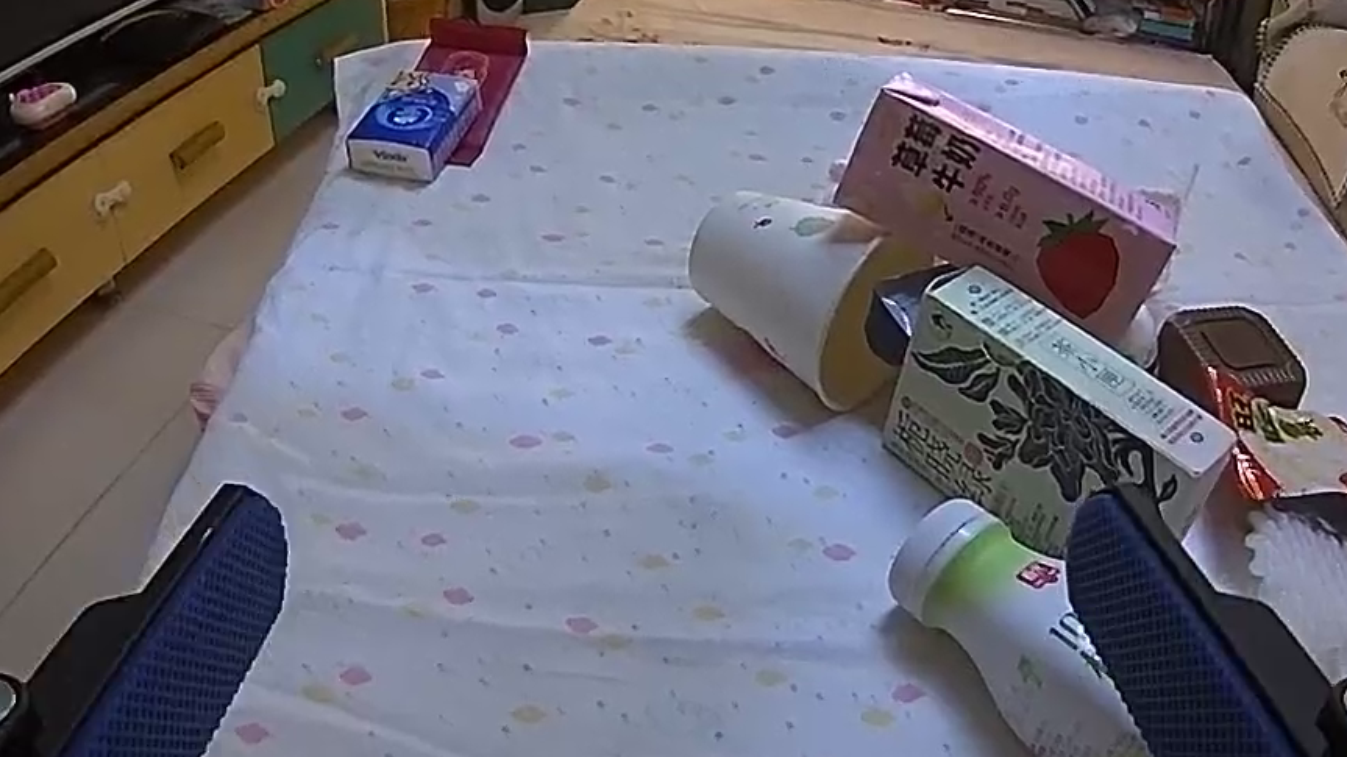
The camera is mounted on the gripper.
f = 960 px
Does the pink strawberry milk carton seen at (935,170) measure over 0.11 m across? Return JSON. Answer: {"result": false}
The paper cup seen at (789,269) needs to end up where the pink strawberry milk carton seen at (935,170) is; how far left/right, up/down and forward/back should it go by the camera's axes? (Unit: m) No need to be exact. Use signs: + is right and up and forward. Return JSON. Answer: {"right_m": 0.05, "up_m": 0.04, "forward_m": -0.03}
